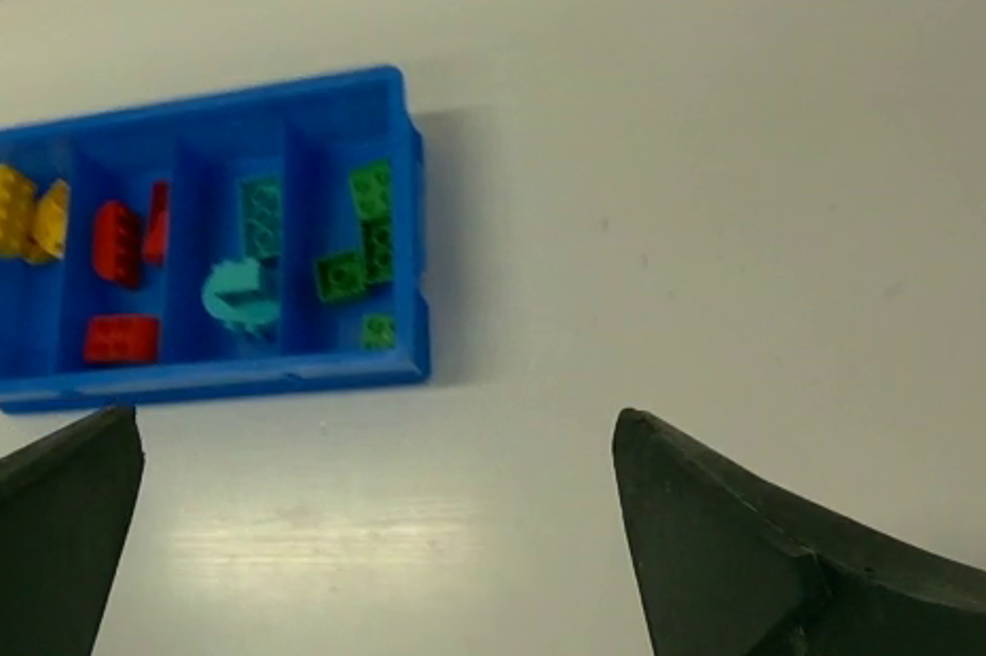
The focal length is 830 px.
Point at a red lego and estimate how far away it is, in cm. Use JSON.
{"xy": [117, 339], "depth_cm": 57.5}
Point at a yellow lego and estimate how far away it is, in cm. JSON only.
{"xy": [3, 214], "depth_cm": 61.1}
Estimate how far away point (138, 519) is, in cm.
58.3
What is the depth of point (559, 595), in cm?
50.5
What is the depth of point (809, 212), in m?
0.53
